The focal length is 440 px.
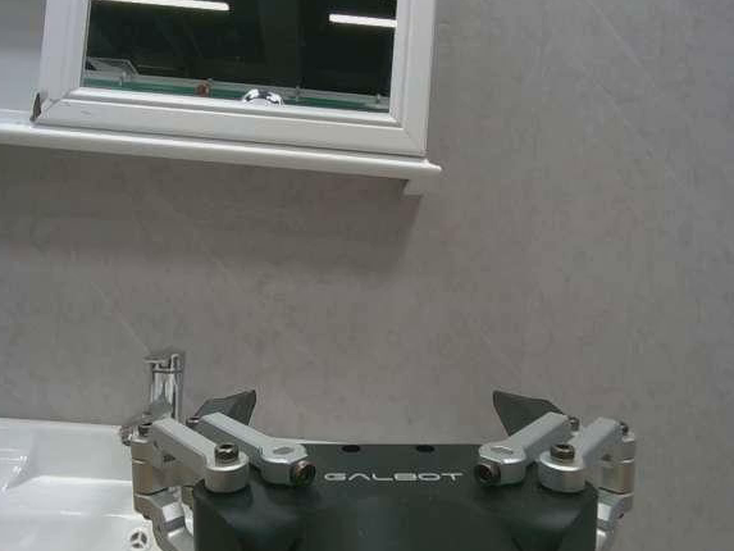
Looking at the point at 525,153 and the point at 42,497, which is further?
the point at 525,153

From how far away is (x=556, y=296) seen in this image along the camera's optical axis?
66.5 cm

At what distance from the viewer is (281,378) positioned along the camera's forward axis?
0.63 meters

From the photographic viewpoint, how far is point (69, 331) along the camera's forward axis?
60.6cm

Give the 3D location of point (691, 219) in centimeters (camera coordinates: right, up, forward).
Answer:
(49.8, 8.6, 68.3)

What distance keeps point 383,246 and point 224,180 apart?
25.3cm

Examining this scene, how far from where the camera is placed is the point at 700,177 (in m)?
0.69

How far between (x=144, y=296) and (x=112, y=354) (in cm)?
9.3

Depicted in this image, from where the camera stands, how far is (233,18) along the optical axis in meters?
0.59

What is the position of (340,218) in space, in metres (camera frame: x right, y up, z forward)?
(-0.040, 0.084, 0.649)

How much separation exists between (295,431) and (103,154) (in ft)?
1.61

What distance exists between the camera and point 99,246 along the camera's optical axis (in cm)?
61.9

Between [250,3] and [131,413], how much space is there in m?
0.60

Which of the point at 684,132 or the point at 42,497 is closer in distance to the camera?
the point at 42,497

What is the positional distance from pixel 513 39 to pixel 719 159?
369 millimetres

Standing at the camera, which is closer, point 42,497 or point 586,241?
point 42,497

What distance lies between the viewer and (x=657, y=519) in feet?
2.13

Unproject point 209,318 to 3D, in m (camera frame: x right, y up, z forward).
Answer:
(-0.228, -0.062, 0.624)

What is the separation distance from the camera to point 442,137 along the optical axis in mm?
665

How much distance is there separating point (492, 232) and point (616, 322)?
0.23m

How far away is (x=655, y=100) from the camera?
688 millimetres
